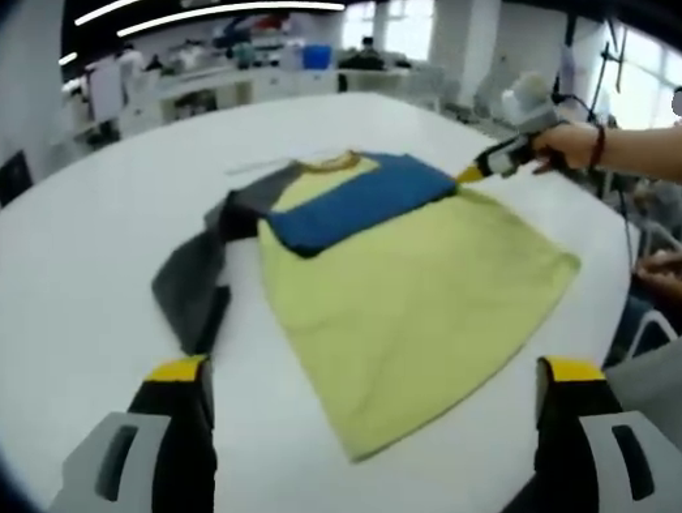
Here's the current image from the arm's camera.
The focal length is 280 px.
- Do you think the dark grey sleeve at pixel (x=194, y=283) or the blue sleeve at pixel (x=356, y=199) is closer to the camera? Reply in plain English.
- The dark grey sleeve is closer to the camera.
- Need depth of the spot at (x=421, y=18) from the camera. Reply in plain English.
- Looks like 361.5 centimetres.
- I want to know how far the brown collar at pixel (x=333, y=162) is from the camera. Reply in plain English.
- Roughly 46.9 centimetres.
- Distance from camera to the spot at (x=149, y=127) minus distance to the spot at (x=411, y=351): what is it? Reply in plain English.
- That's about 137.5 centimetres.
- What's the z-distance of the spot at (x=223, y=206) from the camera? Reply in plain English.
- The spot at (x=223, y=206) sits about 30.6 centimetres away.
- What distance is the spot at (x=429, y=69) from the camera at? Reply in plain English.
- Maybe 205.0 centimetres.
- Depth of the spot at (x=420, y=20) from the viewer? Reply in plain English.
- About 364.4 centimetres from the camera.
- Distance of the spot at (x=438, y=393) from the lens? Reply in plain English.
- The depth is 18.4 centimetres.
